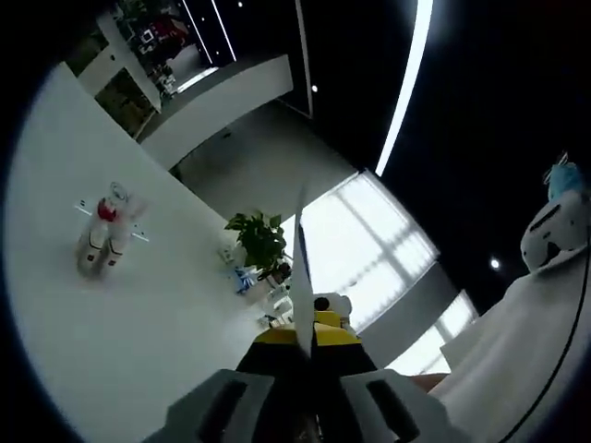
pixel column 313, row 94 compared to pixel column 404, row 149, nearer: pixel column 404, row 149
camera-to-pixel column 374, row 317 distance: 2.1 m
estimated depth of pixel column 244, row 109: 2.3 m
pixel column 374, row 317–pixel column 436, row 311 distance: 0.9 m
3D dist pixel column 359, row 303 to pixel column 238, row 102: 3.1 m
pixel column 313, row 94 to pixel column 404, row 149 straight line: 1.6 m
